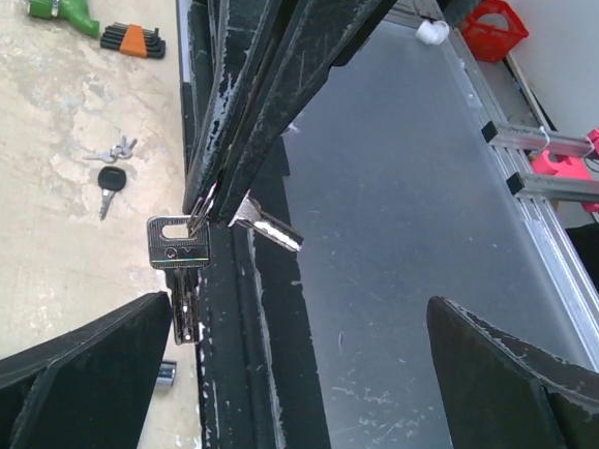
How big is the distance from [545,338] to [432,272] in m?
0.178

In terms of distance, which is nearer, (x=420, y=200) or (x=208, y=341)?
(x=208, y=341)

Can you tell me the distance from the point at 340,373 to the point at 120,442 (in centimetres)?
35.0

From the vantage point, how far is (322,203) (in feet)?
1.809

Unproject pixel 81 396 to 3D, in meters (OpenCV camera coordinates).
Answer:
(-0.045, 0.036, 0.093)

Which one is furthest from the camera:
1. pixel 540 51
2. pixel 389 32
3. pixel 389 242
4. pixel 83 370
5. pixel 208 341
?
pixel 540 51

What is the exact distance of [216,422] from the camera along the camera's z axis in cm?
37.9

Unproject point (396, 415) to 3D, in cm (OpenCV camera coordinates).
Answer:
(9.7, 19.0, 43.3)

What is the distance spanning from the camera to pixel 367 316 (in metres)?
0.486

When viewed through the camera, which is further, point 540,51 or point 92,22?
point 540,51

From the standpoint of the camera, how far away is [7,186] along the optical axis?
1.416 ft

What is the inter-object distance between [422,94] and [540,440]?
0.771 m

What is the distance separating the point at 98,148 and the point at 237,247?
0.607ft

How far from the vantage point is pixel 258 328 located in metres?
0.436

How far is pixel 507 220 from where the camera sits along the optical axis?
671mm

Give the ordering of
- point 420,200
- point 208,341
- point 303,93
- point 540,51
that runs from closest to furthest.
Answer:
point 303,93 → point 208,341 → point 420,200 → point 540,51

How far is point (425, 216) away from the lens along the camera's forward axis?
0.606 metres

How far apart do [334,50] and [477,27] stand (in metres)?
2.975

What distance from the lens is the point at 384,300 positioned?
0.504 meters

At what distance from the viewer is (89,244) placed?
1.406ft

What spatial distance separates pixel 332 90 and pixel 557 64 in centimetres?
253.2

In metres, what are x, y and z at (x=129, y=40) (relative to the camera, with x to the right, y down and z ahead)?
(-0.218, -0.237, 0.585)

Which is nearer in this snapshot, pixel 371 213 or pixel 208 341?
pixel 208 341
